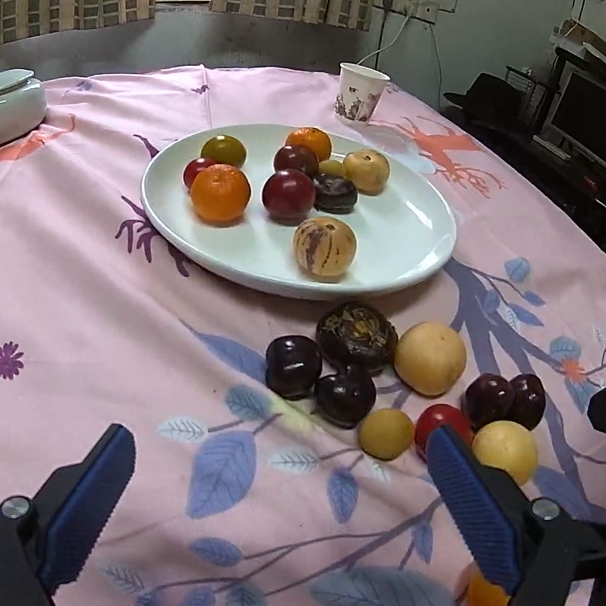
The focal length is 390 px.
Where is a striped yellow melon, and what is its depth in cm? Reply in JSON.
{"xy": [325, 248], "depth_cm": 24.0}
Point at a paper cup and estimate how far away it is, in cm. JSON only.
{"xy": [363, 93], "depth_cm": 46.8}
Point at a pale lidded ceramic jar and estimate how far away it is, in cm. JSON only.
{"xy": [2, 108], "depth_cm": 35.7}
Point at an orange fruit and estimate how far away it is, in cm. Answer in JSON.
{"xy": [484, 600], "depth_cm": 11.8}
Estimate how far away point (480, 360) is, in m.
0.243
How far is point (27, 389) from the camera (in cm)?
18.3
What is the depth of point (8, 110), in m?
0.364
